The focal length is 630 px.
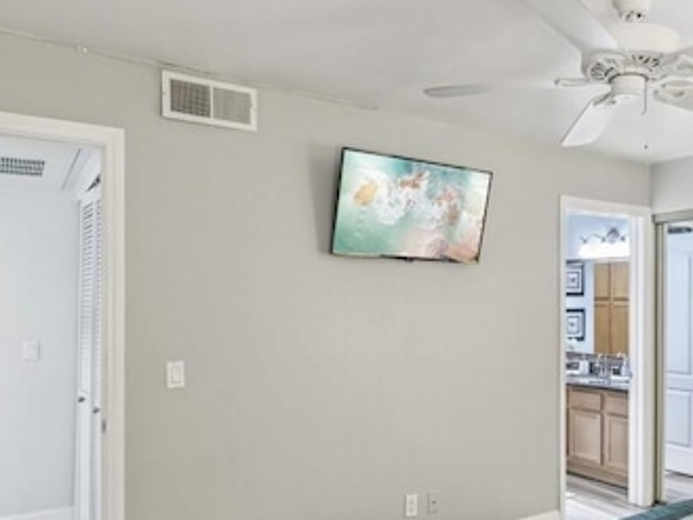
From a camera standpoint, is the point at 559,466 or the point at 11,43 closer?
the point at 11,43

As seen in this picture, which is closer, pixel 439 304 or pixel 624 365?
pixel 439 304

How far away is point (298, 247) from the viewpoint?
122 inches

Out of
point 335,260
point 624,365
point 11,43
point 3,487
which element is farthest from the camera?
point 624,365

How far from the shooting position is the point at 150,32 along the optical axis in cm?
258

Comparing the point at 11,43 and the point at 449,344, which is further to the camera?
the point at 449,344

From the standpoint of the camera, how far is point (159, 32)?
8.44 ft

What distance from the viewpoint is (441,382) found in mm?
3414

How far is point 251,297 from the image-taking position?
3.00 metres

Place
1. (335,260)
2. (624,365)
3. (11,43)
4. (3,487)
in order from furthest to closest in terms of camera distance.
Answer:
1. (624,365)
2. (3,487)
3. (335,260)
4. (11,43)

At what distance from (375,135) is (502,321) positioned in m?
1.29

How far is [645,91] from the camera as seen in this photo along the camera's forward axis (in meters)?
1.93

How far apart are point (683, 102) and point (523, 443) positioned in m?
2.30

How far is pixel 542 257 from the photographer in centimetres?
378

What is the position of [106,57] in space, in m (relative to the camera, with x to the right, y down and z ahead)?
(-0.93, -0.80, 2.80)

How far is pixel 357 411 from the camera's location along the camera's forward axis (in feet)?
10.5

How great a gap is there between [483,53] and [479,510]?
2475mm

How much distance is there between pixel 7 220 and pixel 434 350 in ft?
9.36

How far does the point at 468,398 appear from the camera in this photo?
3485mm

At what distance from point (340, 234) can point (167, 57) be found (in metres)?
1.03

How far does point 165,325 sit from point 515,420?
206 cm

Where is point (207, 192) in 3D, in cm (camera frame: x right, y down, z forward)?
(-58, -28, 293)

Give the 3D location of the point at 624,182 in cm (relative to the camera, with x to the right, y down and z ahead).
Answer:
(191, -54, 413)
